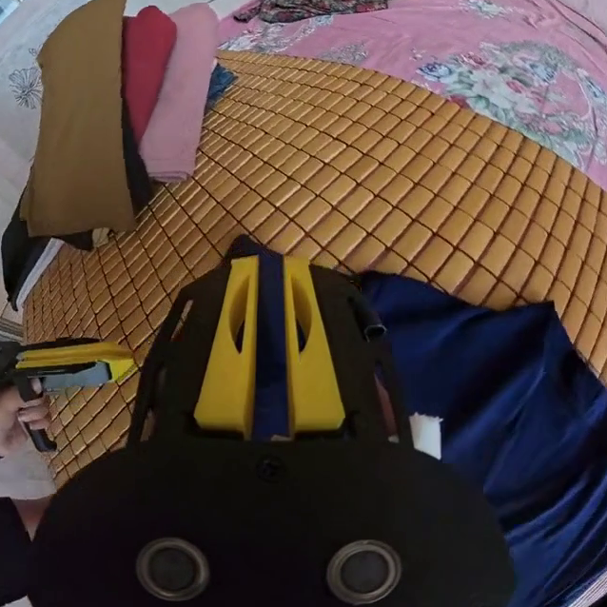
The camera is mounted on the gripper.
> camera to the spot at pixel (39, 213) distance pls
About 254 mm.
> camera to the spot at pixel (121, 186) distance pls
About 252 mm.
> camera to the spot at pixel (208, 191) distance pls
About 294 mm.
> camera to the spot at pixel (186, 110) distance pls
About 276 mm.
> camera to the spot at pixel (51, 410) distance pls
About 274 mm.
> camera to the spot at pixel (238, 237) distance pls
About 260 mm.
